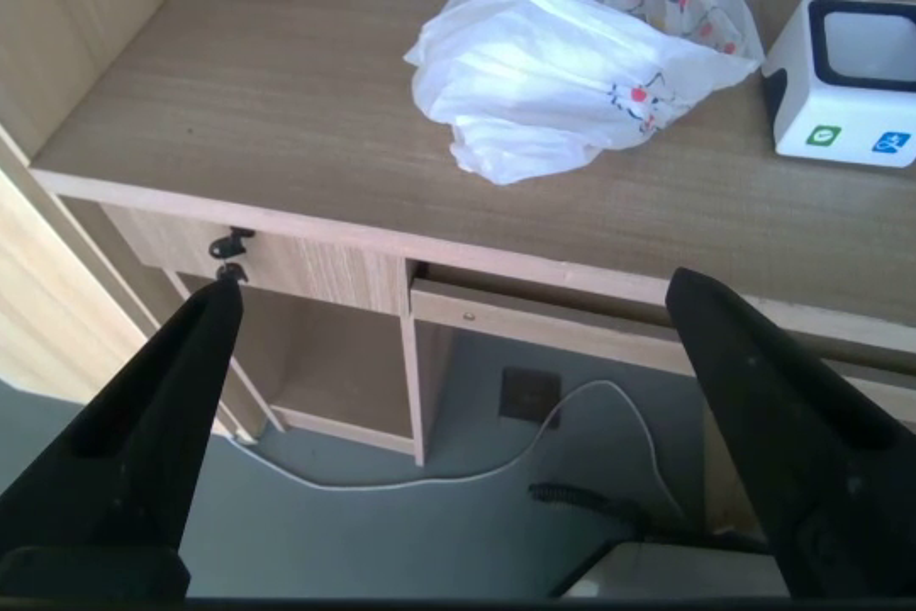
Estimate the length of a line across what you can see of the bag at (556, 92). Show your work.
Actual span: about 21.6 cm
Edges: (414, 92), (709, 92)
Span in the image = 709 - 414 = 295 px
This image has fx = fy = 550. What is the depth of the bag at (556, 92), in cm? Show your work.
Distance = focal length * actual span / span in the image = 550 * 21.6 / 295 = 40.3 cm
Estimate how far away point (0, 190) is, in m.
0.480
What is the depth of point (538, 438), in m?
1.062
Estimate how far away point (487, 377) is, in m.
1.127
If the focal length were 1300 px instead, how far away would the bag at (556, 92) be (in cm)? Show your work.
Distance = focal length * actual span / span in the image = 1300 * 21.6 / 295 = 95.2 cm
